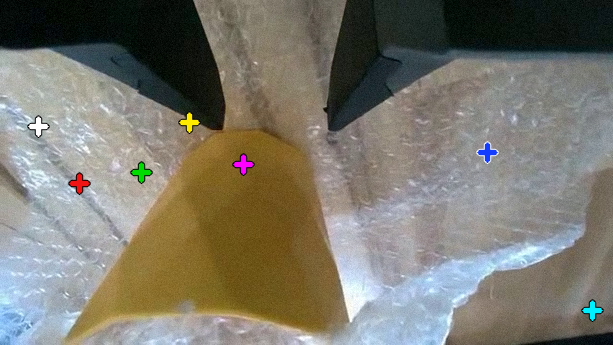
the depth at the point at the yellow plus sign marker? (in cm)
roughly 14.9 centimeters
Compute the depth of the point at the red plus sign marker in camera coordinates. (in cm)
roughly 17.0 centimeters
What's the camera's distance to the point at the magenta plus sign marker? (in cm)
roughly 12.3 centimeters
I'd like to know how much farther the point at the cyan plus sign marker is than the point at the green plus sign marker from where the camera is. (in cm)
roughly 10.6 centimeters
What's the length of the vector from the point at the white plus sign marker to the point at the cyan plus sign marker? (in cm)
roughly 42.9 centimeters
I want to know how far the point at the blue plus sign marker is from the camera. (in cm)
roughly 16.5 centimeters
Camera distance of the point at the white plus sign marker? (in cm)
roughly 14.8 centimeters
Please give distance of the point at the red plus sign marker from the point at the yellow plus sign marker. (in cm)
roughly 7.8 centimeters
